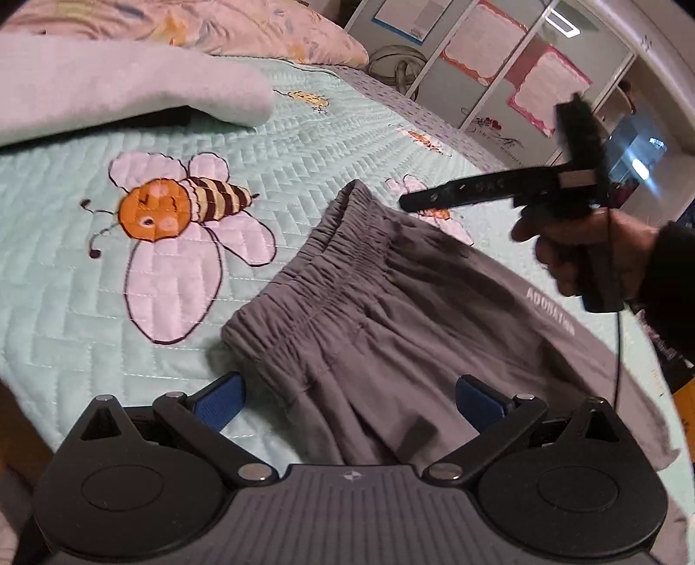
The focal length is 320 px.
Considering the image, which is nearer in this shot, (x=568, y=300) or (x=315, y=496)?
(x=315, y=496)

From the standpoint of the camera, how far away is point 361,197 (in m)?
0.28

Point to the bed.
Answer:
[65,305]

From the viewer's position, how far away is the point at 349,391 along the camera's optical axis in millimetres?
160

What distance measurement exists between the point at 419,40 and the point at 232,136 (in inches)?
90.87

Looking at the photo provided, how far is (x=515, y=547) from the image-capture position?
3.6cm

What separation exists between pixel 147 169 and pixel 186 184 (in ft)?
0.14

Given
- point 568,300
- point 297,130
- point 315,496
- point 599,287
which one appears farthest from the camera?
point 568,300

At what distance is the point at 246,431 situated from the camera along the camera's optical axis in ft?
0.43

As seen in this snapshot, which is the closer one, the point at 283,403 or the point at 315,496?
the point at 315,496

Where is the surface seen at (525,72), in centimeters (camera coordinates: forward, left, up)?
(165.2, -124.3, 161.9)

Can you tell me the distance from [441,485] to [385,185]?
1.252ft

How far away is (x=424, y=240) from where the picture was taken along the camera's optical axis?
11.52 inches

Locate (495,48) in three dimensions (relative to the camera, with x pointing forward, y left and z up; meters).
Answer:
(1.619, -1.022, 1.784)

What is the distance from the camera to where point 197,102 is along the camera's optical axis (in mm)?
243

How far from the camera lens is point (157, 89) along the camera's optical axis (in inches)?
8.21

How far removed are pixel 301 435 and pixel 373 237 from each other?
0.559 feet

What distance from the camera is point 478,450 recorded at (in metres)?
0.07
